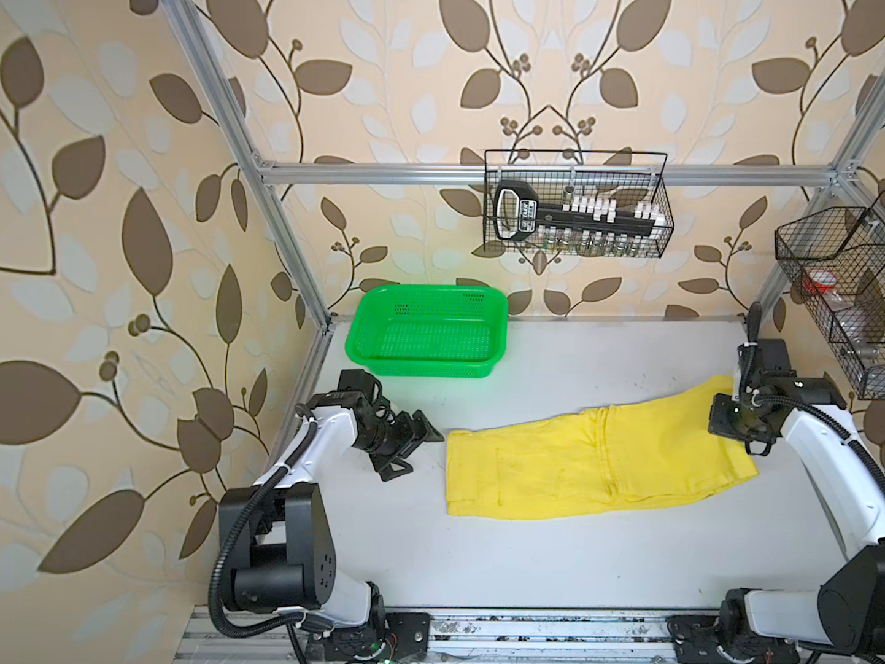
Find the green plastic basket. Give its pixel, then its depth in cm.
(399, 330), 120.5 cm
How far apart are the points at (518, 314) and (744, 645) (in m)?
0.879
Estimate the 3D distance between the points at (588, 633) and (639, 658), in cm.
8.7
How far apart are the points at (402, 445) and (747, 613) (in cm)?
58.5
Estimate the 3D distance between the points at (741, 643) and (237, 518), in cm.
71.9
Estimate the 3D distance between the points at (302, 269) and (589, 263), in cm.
71.5
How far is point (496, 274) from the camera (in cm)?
114.6
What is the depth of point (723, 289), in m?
1.192
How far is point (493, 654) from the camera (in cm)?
74.3
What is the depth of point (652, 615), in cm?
78.5
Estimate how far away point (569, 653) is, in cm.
74.4
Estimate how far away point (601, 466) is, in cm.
94.5
